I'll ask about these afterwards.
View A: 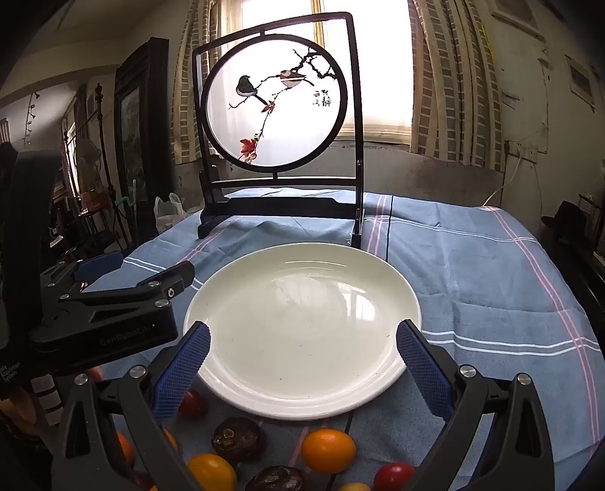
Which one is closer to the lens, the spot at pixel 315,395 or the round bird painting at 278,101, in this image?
The spot at pixel 315,395.
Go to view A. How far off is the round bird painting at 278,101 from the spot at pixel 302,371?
~43.9 cm.
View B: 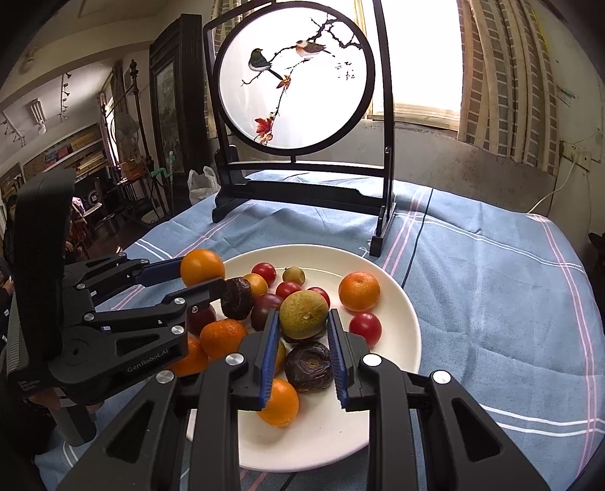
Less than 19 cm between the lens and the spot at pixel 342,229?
No.
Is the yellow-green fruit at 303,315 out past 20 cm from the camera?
No.
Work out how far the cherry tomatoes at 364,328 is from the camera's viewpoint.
~19.3 cm.
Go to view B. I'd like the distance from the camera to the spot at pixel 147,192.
~239.8 cm.
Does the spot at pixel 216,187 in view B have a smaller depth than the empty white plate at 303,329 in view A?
No.
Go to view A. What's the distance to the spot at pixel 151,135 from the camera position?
~111.0 cm.
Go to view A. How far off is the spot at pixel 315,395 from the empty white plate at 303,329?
~8.2 cm.
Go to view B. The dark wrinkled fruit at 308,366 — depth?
~17.2 cm.
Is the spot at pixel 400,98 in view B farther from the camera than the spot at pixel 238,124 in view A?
Yes.
